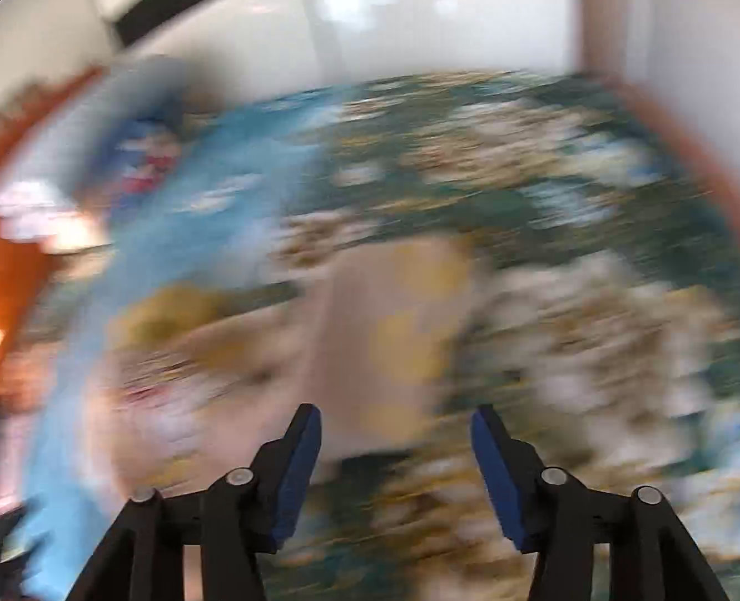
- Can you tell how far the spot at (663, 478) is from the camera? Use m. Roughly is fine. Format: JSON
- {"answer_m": 0.21}
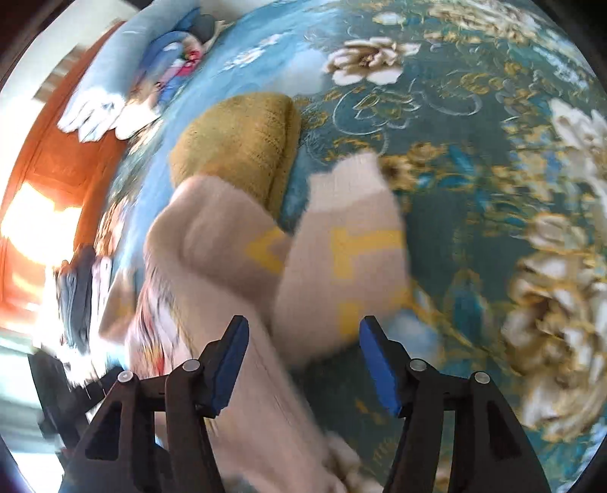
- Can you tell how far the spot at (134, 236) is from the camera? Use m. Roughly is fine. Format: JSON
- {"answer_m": 0.49}
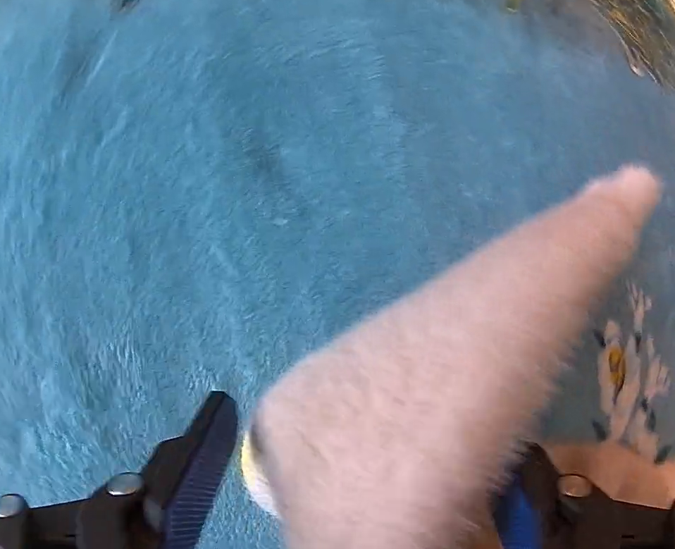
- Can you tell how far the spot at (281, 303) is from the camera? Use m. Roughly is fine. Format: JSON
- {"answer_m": 0.16}
